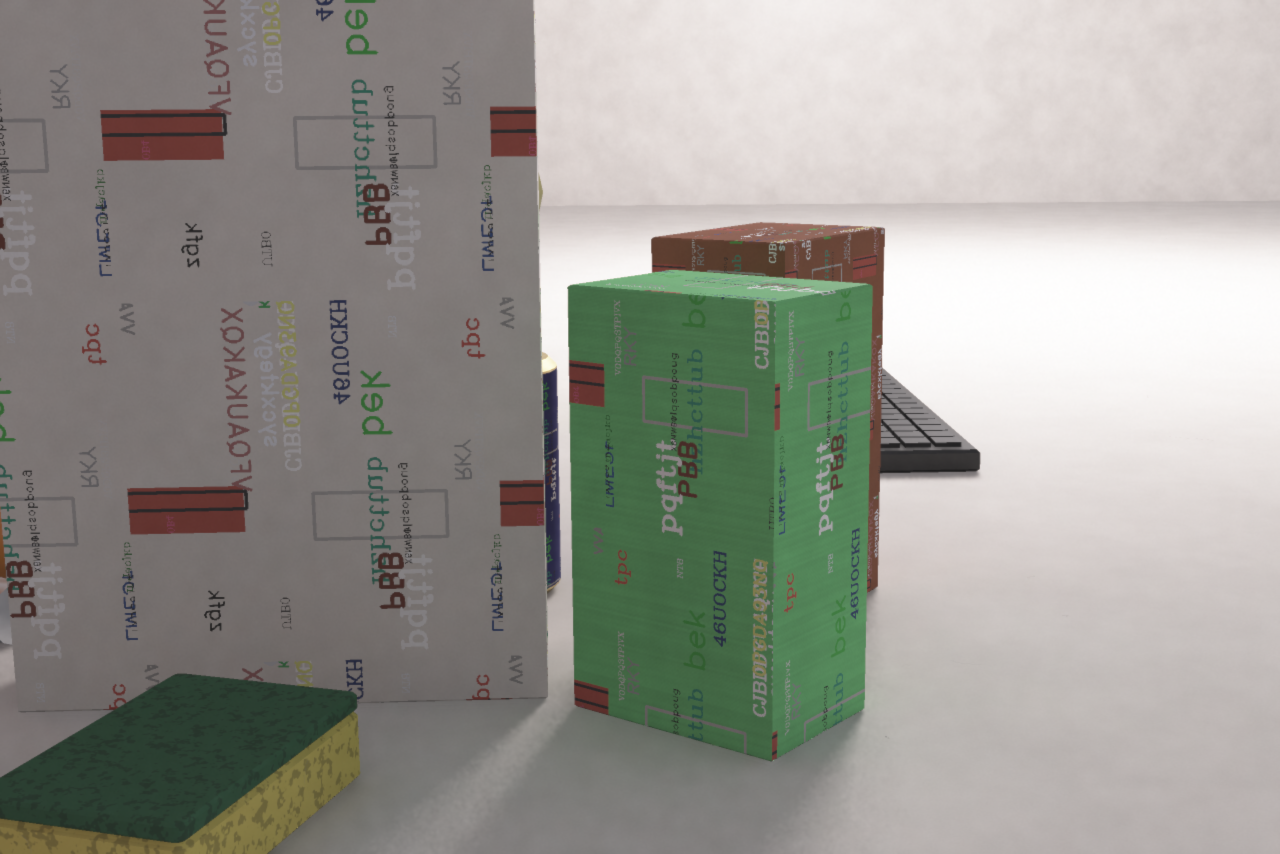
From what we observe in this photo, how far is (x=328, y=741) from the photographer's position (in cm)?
54.1

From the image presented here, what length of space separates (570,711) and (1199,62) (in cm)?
309.7

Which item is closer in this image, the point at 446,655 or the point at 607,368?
the point at 607,368

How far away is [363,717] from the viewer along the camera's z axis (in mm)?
621

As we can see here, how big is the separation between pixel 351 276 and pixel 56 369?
0.369 ft

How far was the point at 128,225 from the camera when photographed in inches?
23.42

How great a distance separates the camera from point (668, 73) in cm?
339.8

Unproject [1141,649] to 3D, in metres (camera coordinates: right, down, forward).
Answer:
(0.208, 0.092, 0.689)

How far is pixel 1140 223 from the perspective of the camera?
2.870 m

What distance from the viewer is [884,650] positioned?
0.690 meters

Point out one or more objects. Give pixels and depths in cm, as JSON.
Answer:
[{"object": "box", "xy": [720, 503], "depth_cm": 57.1}]

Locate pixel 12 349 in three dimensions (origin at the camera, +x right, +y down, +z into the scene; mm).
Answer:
(-227, -28, 601)

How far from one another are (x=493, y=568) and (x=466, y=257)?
118mm

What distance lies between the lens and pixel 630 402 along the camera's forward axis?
58.9 cm

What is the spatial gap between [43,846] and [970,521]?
21.71 inches

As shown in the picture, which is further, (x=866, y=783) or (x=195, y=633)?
(x=195, y=633)

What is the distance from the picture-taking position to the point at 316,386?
0.610 metres

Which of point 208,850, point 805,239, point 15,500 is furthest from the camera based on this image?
point 805,239
